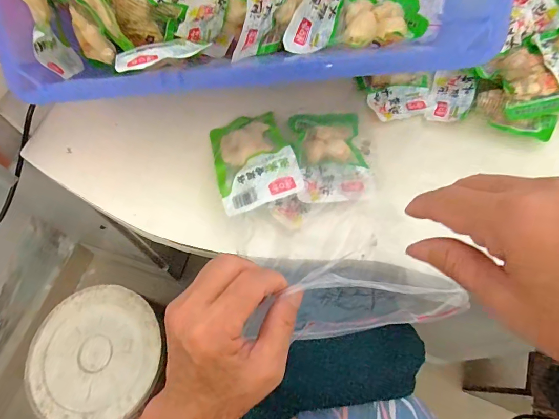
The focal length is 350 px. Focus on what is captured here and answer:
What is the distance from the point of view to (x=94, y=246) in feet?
3.382

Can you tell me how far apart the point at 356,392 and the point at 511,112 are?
0.337 metres

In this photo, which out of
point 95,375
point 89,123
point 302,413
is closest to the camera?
point 302,413

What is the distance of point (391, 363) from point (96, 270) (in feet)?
3.165

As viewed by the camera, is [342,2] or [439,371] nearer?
[342,2]

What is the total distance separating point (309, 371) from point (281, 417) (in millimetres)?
61

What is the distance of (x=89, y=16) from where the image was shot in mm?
317

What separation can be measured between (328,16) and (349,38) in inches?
1.42

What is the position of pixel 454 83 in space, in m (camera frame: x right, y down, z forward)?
(0.204, -0.148, 0.429)

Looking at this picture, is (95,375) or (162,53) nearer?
(162,53)

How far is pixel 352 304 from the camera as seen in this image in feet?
1.051

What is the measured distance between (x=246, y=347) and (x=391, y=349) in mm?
218

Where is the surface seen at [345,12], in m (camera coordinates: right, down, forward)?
(0.061, -0.186, 0.335)

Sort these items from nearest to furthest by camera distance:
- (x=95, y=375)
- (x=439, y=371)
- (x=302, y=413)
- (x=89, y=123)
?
(x=302, y=413) < (x=89, y=123) < (x=95, y=375) < (x=439, y=371)

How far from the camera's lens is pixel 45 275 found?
35.75 inches

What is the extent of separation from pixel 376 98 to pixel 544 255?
1.023ft

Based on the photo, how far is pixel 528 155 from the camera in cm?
42.1

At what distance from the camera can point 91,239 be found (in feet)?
3.332

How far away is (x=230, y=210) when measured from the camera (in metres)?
0.340

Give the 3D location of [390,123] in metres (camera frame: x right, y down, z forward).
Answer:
(0.125, -0.099, 0.411)

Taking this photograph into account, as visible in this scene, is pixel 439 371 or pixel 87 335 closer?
pixel 87 335

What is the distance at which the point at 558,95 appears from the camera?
1.273 feet

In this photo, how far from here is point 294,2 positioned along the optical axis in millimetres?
313
